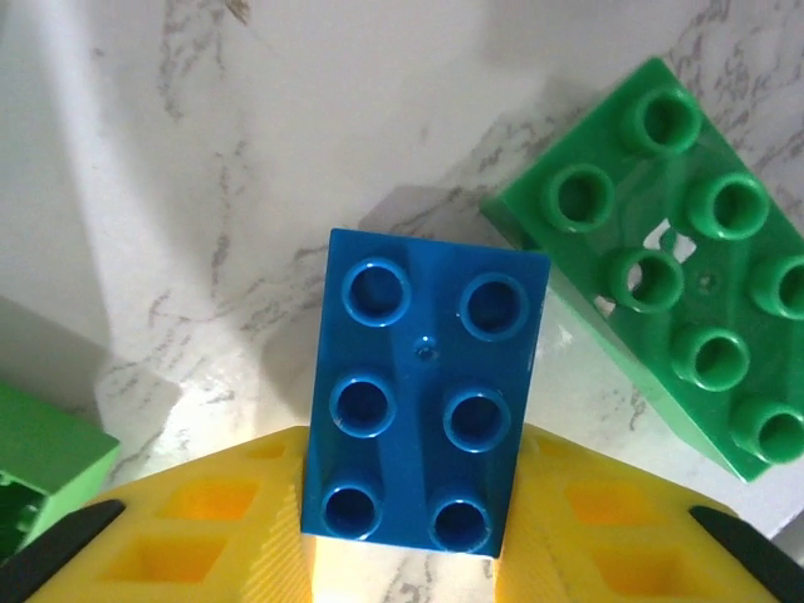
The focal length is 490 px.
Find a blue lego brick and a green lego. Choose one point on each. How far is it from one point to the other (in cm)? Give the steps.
Blue lego brick: at (431, 323), depth: about 7.0 cm
Green lego: at (673, 250), depth: about 7.7 cm
Gap in the image plane: about 4.0 cm
Depth gap = 7.7 - 7.0 = 0.7 cm
Distance = sqrt(gap in the image plane^2 + depth gap^2) = sqrt(4.0^2 + 0.7^2) = 4.1 cm
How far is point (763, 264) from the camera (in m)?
0.074
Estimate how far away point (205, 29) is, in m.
0.087
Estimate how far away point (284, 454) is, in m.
0.079
